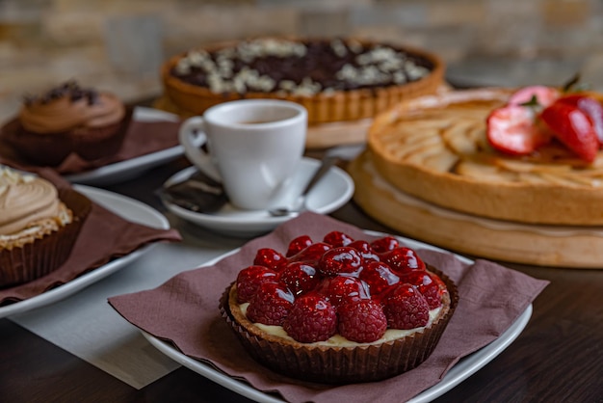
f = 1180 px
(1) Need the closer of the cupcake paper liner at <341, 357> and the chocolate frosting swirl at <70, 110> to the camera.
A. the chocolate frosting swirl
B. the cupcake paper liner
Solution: B
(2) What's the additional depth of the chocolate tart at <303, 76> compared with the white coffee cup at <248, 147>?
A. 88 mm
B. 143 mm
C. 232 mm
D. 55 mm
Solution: C
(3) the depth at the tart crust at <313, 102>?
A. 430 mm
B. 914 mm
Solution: B
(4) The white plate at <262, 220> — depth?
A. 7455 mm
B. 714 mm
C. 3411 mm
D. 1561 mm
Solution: B
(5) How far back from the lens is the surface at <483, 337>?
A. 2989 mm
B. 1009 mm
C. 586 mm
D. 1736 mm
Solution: C
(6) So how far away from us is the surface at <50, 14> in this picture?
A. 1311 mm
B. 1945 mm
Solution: A
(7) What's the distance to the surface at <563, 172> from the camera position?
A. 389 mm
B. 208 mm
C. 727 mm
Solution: C
